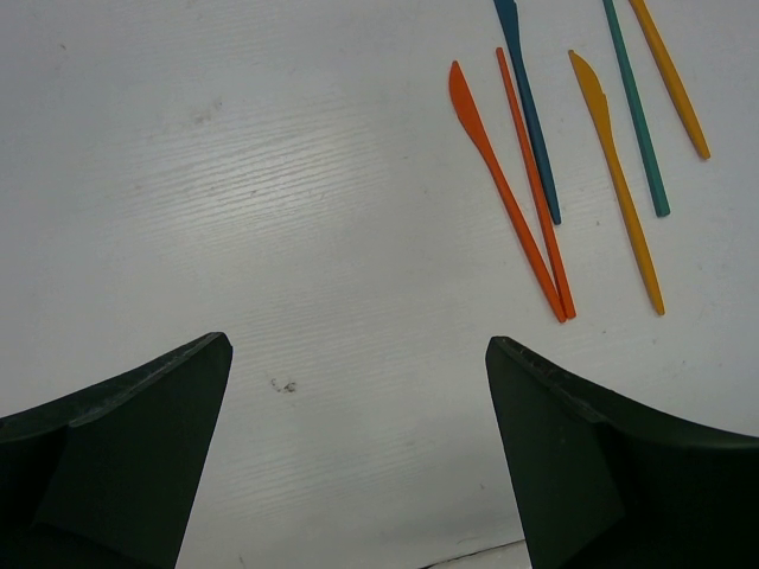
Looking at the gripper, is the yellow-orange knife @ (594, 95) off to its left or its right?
Right.
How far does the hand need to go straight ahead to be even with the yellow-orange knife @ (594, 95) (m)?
0.217 m.
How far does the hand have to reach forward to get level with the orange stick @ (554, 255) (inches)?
5.1 in.
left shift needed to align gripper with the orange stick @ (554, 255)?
No.
